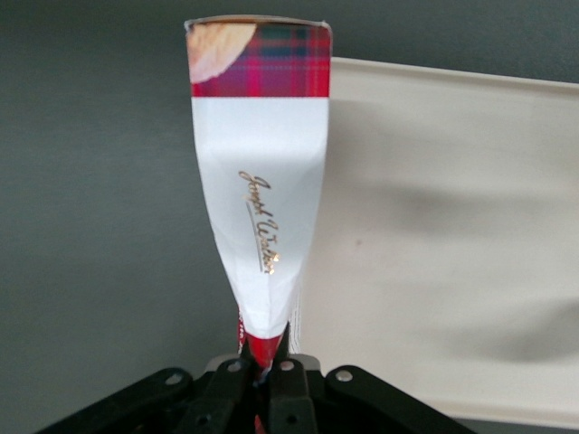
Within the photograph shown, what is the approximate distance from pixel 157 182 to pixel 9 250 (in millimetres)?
135

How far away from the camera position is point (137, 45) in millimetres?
253

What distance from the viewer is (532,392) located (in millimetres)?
304

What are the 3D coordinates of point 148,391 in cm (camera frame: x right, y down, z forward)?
(-4.2, 5.0, 10.2)

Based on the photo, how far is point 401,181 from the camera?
0.27m

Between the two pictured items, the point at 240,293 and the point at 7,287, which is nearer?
the point at 240,293

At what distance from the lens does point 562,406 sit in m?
0.31

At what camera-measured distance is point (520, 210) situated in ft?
0.90

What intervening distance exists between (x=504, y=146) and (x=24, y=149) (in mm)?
366

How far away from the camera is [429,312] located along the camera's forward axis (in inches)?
11.40

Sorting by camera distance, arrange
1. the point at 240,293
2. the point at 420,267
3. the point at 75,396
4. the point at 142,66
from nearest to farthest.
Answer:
the point at 240,293 < the point at 142,66 < the point at 420,267 < the point at 75,396

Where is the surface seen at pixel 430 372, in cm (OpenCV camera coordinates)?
(11.9, 13.0, 30.0)

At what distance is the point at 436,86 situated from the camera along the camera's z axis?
257mm

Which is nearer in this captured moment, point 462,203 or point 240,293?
point 240,293

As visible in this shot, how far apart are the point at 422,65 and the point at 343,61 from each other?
5.9 cm

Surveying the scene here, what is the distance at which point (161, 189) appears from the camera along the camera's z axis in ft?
0.89

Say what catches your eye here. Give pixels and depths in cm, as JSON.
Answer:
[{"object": "red cookie box", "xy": [261, 181], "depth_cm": 10.7}]

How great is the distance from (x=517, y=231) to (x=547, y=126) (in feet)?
0.27
